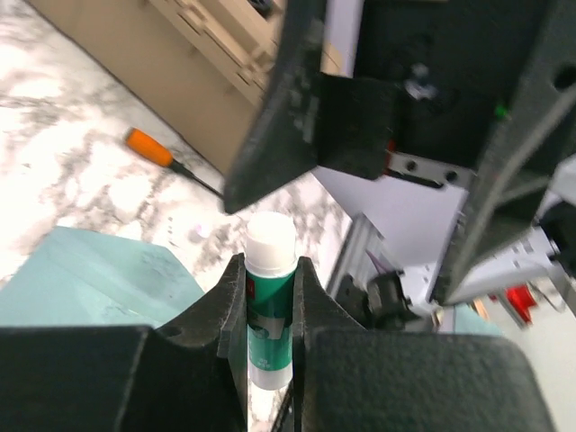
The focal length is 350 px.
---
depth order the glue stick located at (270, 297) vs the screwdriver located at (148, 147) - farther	The screwdriver.
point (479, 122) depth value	16.2 cm.
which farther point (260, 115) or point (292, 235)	Point (260, 115).
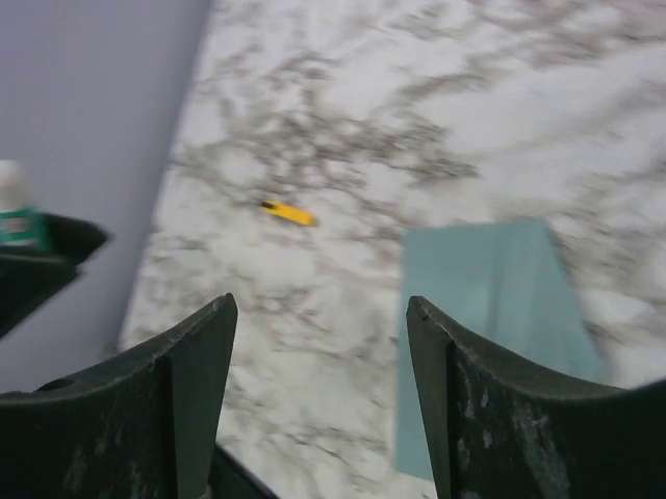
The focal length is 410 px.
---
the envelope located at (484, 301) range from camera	34.2 cm.
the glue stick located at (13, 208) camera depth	18.8 cm.
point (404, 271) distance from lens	39.5 cm.
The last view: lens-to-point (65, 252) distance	21.6 cm.
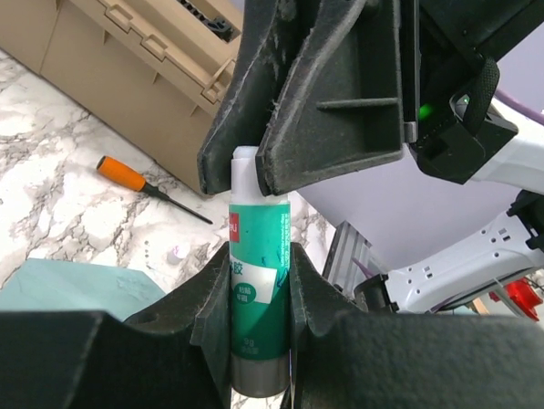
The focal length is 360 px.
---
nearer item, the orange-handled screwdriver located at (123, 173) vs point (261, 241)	Point (261, 241).
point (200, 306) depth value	8.2 cm.
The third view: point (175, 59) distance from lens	43.7 cm.
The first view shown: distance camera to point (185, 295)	43.3 cm.
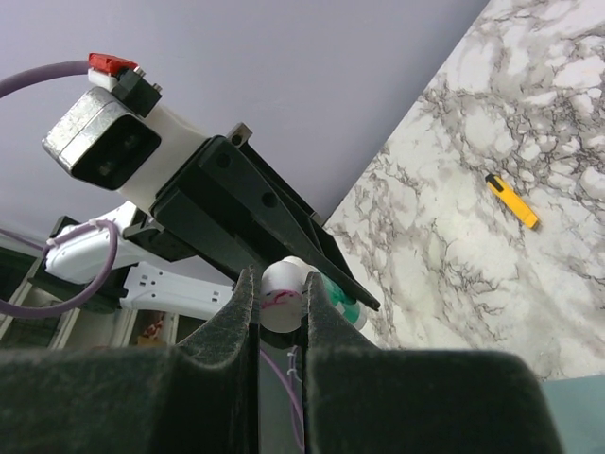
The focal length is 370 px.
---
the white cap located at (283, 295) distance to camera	13.6 cm.
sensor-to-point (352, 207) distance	74.3 cm.
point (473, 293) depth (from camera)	43.4 cm.
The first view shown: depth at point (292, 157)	17.3 cm.
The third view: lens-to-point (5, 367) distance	3.0 cm.
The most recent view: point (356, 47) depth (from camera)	66.3 cm.
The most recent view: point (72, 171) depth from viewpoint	17.3 cm.
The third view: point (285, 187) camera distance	10.6 cm.
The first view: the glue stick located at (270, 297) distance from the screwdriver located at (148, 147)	42.1 cm.
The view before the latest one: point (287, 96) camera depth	11.1 cm.
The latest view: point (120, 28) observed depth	58.5 cm.
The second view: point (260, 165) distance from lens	55.8 cm.
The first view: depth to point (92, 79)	49.2 cm.
